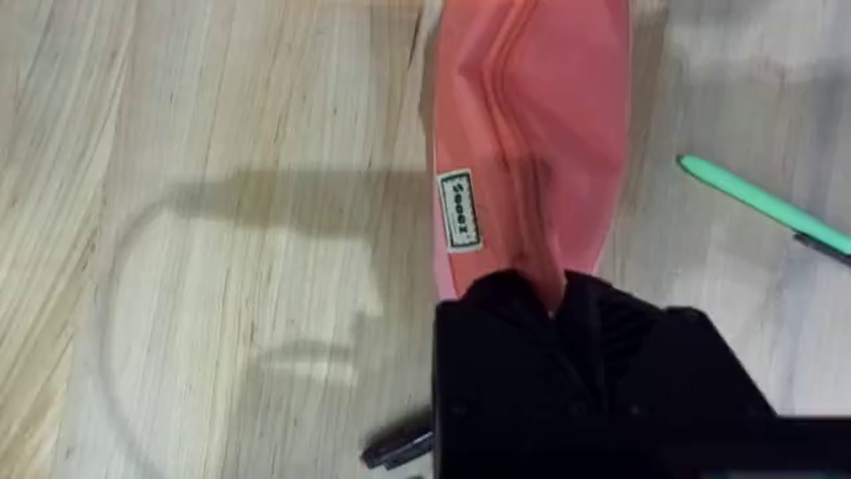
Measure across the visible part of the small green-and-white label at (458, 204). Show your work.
Actual span ≈ 3.4 cm
Edges: (453, 170), (465, 250)
Span in pixels = √((465 - 453)² + (250 - 170)²) = 81 px
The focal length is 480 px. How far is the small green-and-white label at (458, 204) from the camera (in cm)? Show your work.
Distance from the camera = focal length · actual span / span in pixels = 480 · 3.4 / 81 = 20.1 cm
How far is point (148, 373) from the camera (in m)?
0.24
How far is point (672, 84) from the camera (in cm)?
27.0
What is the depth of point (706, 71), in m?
0.27
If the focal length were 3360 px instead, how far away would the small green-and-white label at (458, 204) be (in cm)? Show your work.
Distance from the camera = focal length · actual span / span in pixels = 3360 · 3.4 / 81 = 141.0 cm
